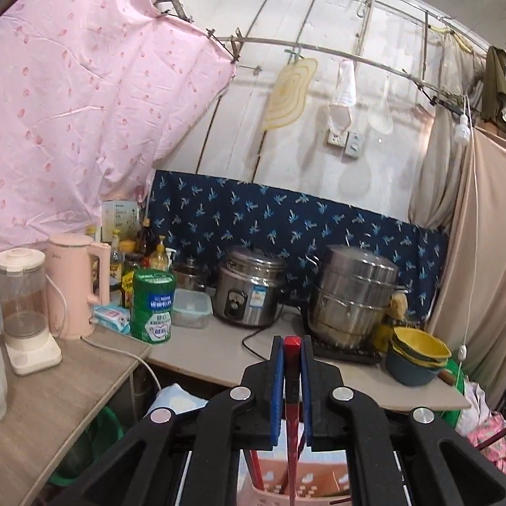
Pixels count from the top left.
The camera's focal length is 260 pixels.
Input: The rice cooker width? I need it in centimeters. Number only.
Output: 21.9
Input: Is the steel steamer pot farther from the camera than the counter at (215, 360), or is it the other way around?
Output: steel steamer pot
